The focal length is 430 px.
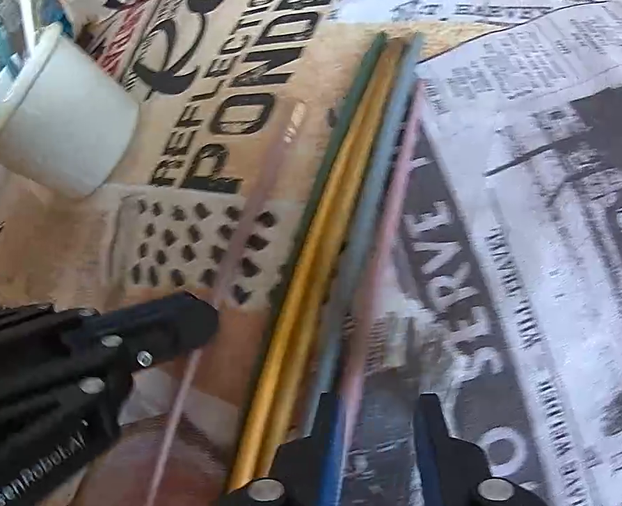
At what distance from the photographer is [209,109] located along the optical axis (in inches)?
8.94

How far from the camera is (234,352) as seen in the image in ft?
0.539

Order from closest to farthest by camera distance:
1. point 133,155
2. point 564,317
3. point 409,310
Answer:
point 564,317
point 409,310
point 133,155

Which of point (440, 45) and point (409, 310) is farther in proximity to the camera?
point (440, 45)

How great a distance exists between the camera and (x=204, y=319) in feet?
0.531

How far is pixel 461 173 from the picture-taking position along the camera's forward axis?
148mm

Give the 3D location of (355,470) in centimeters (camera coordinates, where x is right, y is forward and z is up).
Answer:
(1.3, 12.8, -7.1)

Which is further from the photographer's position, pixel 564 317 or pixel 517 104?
pixel 517 104

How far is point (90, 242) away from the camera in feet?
0.782

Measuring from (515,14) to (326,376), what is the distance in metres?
0.183

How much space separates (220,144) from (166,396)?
0.123 metres

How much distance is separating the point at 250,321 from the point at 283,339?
2.0cm

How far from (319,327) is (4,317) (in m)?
0.135

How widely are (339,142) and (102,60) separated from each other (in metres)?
0.303

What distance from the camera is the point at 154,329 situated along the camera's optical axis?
143 millimetres

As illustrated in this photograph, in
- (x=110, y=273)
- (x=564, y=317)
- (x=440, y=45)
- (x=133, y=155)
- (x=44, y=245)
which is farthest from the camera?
(x=44, y=245)

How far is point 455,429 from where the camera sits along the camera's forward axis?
0.119 meters

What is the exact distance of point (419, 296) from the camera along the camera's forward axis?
14.0cm

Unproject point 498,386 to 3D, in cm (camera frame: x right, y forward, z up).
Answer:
(5.7, 11.8, -4.0)

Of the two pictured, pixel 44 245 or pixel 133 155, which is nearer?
pixel 133 155

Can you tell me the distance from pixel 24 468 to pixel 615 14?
0.273m

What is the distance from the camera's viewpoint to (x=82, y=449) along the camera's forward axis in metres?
0.091

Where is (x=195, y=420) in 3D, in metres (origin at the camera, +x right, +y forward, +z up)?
(-0.049, 0.162, -0.066)
